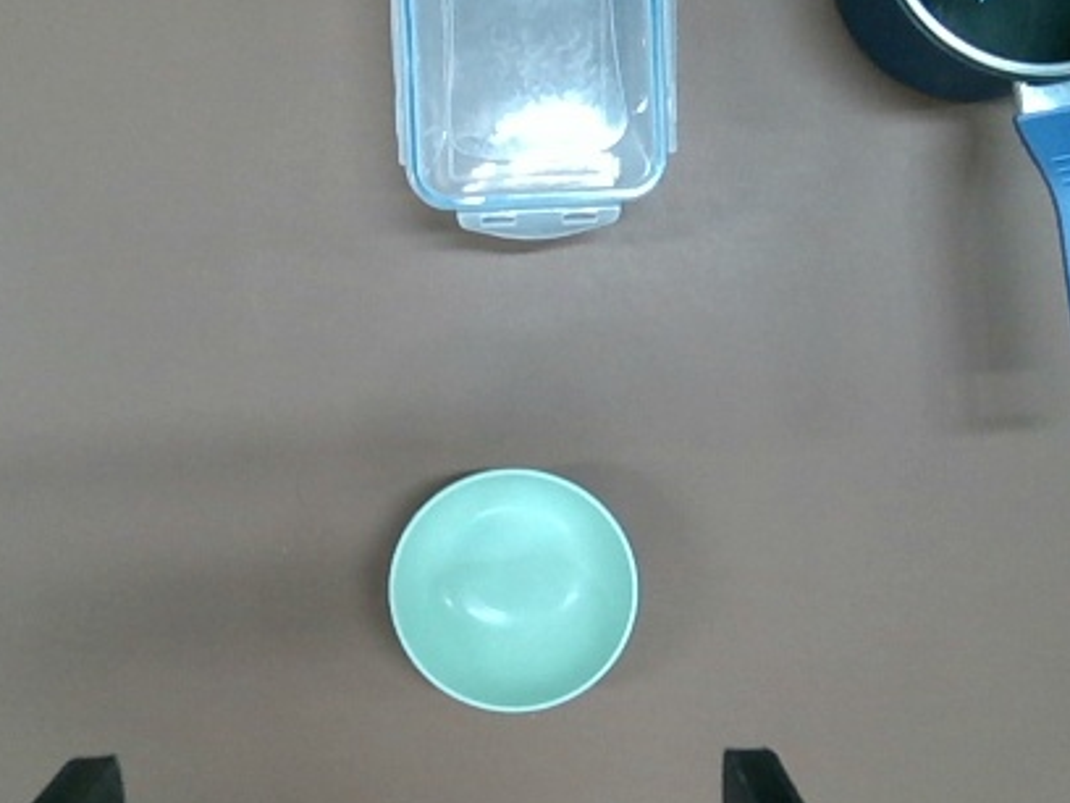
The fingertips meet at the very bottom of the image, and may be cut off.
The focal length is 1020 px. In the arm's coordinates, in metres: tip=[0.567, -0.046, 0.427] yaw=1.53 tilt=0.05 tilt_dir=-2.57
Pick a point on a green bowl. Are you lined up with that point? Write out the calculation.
Green bowl: at (515, 589)
Where the gripper would land: (486, 445)
Offset right in the image: about 0.016 m
Offset up in the image: about -0.081 m
Image right, in the arm's axes = (cos(yaw), sin(yaw)) = (cos(1.53), sin(1.53)) = (0.041, 0.999)
Image up, in the arm's axes = (-sin(yaw), cos(yaw)) = (-0.999, 0.041)
Move = offset right * image right + offset up * image up = 0.016 * (0.041, 0.999) + (-0.081) * (-0.999, 0.041) = (0.082, 0.013) m
New position = tip + move = (0.567, -0.046) + (0.082, 0.013) = (0.649, -0.033) m
Length of the move = sqrt(0.082^2 + 0.013^2) = 0.083 m
Lined up (within 0.02 m)? 0.083 >= 0.02, so no
